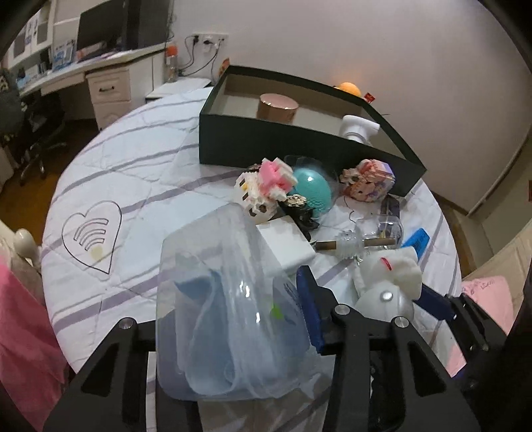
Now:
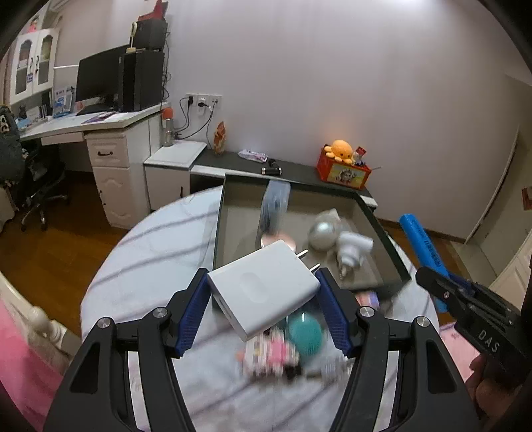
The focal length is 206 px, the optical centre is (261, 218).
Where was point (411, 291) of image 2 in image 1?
[424, 198]
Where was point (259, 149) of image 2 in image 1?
hidden
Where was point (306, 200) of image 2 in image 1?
[310, 99]
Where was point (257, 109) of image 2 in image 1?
[264, 47]
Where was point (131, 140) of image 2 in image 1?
[134, 75]
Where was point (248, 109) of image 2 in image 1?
[255, 47]
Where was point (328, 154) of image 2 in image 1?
hidden
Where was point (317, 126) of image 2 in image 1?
[325, 68]
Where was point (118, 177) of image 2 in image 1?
[119, 111]
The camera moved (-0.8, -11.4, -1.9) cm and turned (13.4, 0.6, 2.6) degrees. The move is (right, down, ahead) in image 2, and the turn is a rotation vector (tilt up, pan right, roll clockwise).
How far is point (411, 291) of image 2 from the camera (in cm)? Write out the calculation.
Match in image 1: (424, 198)
Lens distortion: too large to triangulate
Depth: about 27.6 cm
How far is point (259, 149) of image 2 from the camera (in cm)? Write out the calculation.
Match in image 1: hidden, so can't triangulate
Depth: about 135.3 cm
